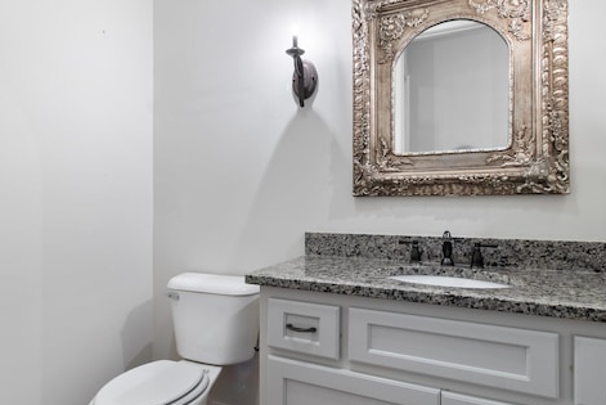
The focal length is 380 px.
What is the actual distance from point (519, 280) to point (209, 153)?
55.5 inches

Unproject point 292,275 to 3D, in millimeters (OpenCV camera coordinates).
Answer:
(-35, 226, 1172)

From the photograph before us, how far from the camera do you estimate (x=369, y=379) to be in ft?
3.46

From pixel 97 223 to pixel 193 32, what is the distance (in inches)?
42.5

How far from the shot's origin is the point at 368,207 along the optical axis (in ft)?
5.30

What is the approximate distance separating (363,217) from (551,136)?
0.69 meters

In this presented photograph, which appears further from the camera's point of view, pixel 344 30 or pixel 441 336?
pixel 344 30

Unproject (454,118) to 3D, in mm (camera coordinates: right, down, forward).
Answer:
(561, -312, 1502)

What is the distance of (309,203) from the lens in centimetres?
171

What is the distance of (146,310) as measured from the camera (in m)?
2.01

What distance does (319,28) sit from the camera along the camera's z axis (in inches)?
66.7

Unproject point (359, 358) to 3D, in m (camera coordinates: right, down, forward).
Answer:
(0.15, 0.43, 1.06)

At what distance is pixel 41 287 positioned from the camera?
58.1 inches

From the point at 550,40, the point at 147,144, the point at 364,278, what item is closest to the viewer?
the point at 364,278

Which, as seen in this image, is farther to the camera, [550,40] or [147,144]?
[147,144]

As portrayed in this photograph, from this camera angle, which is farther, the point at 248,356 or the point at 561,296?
the point at 248,356

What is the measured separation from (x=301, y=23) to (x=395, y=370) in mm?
1441

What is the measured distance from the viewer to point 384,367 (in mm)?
1043

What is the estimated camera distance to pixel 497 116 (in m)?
1.45

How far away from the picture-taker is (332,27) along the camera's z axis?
1.68m

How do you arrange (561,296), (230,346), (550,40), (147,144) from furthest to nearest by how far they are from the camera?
(147,144) → (230,346) → (550,40) → (561,296)

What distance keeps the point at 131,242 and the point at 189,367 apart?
748 millimetres

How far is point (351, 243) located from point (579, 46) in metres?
1.01
